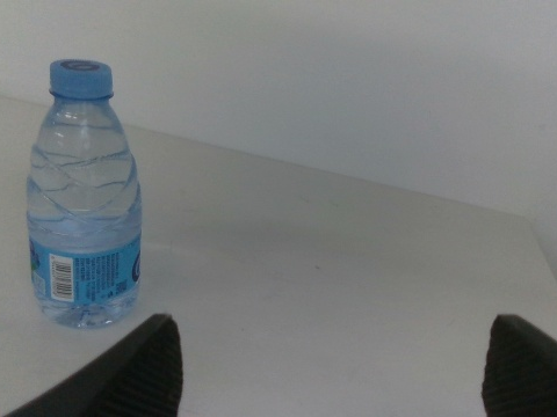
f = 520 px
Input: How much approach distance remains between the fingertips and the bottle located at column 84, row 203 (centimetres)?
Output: 18.7
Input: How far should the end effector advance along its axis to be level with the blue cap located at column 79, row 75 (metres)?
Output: 0.189
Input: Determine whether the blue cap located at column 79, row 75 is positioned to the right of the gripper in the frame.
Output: no
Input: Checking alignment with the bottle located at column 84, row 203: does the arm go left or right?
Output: left
